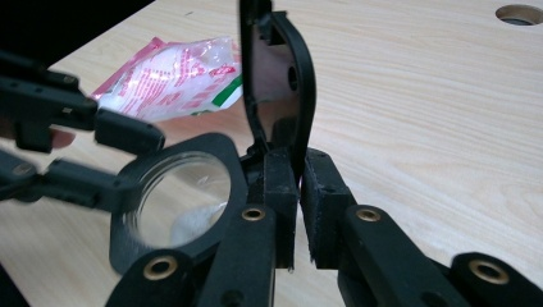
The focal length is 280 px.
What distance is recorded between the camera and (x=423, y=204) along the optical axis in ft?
0.68

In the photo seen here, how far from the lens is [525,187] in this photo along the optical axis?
20.3 cm

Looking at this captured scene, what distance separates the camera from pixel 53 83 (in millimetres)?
167

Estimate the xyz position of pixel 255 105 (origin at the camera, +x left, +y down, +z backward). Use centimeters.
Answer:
(0.9, -2.8, -16.2)

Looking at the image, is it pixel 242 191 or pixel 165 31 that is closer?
pixel 242 191

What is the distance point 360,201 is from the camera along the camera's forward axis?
0.708ft

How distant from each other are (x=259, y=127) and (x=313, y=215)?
0.292ft

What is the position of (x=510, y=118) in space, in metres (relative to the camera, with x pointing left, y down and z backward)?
(-0.210, -0.031, -0.242)

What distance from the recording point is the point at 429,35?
331mm

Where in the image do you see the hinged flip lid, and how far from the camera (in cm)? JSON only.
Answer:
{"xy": [278, 77], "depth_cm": 10.0}

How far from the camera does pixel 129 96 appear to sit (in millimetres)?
300

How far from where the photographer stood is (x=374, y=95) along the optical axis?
283mm

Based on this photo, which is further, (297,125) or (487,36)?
(487,36)

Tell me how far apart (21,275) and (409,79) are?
392mm

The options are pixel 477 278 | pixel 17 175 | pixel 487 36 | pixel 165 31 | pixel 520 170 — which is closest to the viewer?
pixel 477 278

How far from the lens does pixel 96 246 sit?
0.23 metres

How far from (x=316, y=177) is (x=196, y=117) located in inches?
9.64

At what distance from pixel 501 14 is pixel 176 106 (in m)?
0.40
